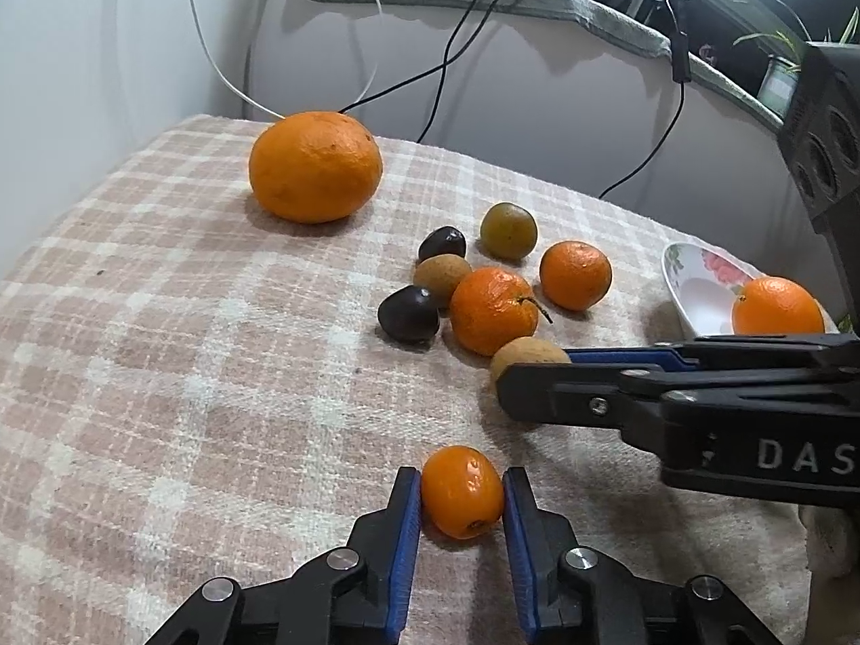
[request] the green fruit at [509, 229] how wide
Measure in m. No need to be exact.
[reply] 0.03 m
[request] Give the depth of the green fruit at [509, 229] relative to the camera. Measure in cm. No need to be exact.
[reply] 22 cm
